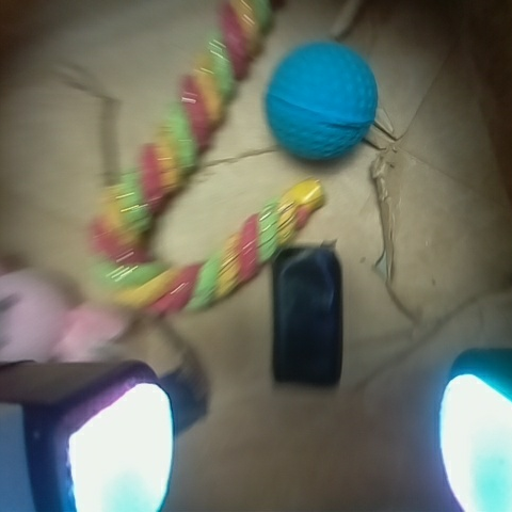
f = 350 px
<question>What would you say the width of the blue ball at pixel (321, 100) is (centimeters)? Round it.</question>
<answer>4 cm.</answer>
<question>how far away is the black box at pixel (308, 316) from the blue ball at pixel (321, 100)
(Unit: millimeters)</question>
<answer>70 mm.</answer>
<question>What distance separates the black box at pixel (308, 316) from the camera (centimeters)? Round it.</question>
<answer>11 cm.</answer>
